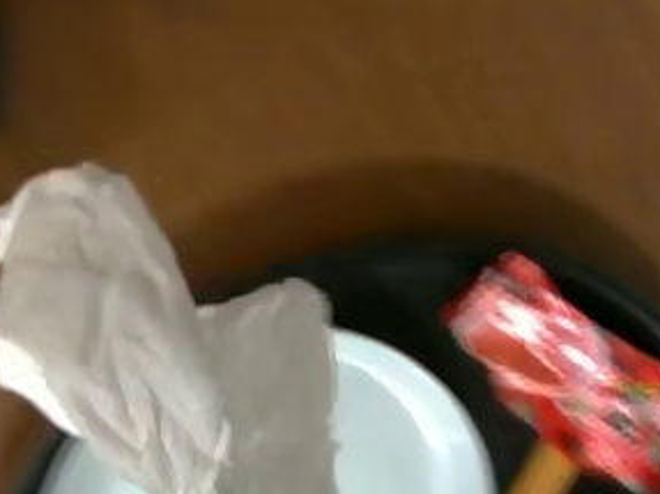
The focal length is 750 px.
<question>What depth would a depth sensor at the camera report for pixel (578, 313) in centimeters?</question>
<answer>31.2 cm</answer>
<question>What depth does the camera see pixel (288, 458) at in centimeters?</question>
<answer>10.6 cm</answer>
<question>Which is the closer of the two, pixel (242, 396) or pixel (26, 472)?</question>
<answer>pixel (242, 396)</answer>
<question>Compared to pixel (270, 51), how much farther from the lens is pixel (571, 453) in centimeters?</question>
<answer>5.6 cm</answer>
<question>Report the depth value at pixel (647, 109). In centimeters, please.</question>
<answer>34.7 cm</answer>
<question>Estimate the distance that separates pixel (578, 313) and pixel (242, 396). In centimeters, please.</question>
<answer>23.6 cm</answer>
